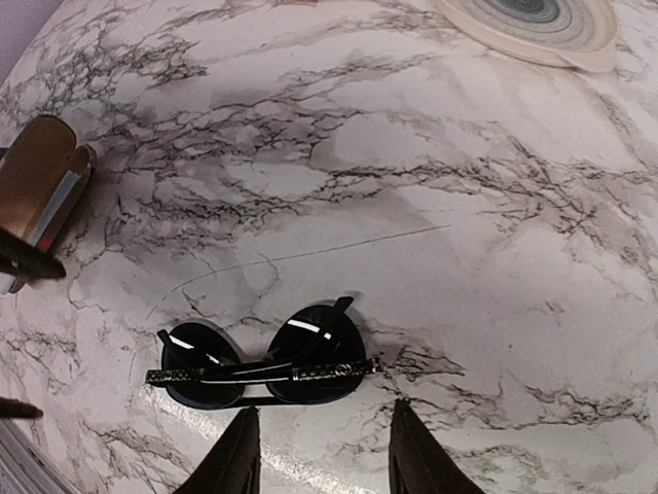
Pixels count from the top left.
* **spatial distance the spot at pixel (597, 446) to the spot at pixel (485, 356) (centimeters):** 10
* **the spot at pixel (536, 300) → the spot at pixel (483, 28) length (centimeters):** 20
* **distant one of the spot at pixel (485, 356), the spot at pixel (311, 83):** spot at pixel (311, 83)
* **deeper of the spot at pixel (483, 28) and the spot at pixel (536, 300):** spot at pixel (483, 28)
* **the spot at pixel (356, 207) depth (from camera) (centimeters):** 22
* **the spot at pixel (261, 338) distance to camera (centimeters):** 21
